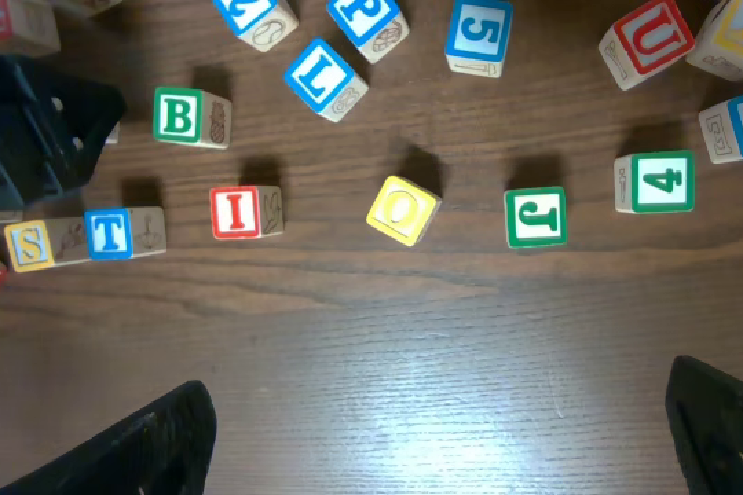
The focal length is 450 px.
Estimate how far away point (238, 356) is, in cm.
29.7
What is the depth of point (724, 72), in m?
0.23
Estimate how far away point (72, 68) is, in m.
0.29
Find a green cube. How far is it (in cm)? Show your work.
Pixel: (193, 114)
Edge pixels: (189, 145), (196, 89)
Span in the image = sqrt((196 - 189)^2 + (145 - 89)^2) = 56 px
Real span: about 3.2 cm
Depth = focal length * real span / span in the image = 450 * 3.2 / 56 = 25.7 cm
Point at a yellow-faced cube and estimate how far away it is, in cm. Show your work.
Pixel: (405, 206)
Edge pixels: (377, 196), (429, 225)
Span in the image = sqrt((429 - 377)^2 + (225 - 196)^2) = 60 px
Real span: about 3.2 cm
Depth = focal length * real span / span in the image = 450 * 3.2 / 60 = 24.0 cm
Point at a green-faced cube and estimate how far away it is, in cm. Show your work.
Pixel: (652, 173)
Edge pixels: (653, 152), (656, 211)
Span in the image = sqrt((656 - 653)^2 + (211 - 152)^2) = 59 px
Real span: about 3.0 cm
Depth = focal length * real span / span in the image = 450 * 3.0 / 59 = 22.9 cm
